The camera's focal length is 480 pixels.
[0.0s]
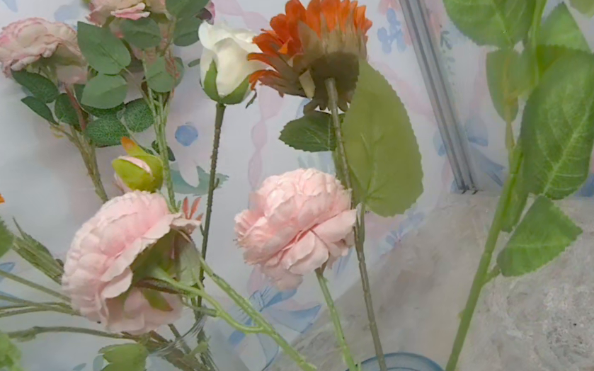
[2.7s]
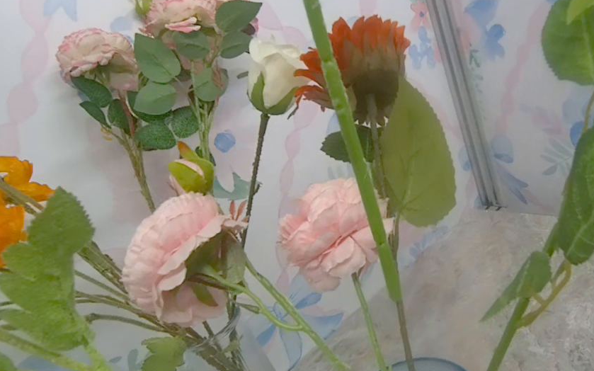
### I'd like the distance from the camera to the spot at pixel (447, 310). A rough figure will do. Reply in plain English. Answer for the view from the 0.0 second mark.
Around 65 centimeters.

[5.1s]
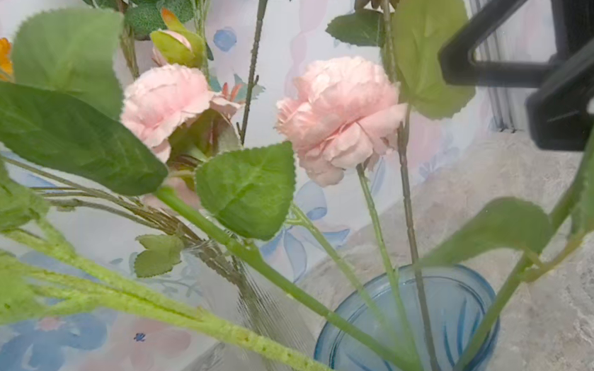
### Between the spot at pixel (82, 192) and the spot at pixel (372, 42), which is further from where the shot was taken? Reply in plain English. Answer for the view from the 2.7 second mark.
The spot at pixel (82, 192).

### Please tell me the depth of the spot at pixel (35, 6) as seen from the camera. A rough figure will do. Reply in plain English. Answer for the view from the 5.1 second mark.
Estimated at 59 centimeters.

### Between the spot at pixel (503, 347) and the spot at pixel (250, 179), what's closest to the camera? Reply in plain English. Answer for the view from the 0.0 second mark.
the spot at pixel (503, 347)

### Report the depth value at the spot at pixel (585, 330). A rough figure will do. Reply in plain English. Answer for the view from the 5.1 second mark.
It's roughly 43 centimeters from the lens.

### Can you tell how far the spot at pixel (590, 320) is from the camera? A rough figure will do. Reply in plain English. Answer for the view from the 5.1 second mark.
Roughly 44 centimeters from the viewpoint.

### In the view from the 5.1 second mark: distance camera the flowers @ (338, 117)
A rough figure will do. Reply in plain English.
About 26 centimeters from the camera.

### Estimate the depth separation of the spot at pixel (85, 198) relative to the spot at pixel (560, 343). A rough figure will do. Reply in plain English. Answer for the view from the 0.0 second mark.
Around 16 centimeters deeper.

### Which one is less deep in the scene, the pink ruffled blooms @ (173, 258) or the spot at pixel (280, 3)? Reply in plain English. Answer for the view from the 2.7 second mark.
That would be the pink ruffled blooms @ (173, 258).

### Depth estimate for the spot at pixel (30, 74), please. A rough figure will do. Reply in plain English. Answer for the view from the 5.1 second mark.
About 17 centimeters.

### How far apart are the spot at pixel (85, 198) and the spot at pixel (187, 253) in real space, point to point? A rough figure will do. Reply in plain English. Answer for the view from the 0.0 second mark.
approx 39 centimeters

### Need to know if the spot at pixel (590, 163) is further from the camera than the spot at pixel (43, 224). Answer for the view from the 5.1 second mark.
nope

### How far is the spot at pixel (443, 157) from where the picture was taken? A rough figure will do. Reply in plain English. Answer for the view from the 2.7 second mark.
The camera is 31 centimeters from the spot at pixel (443, 157).

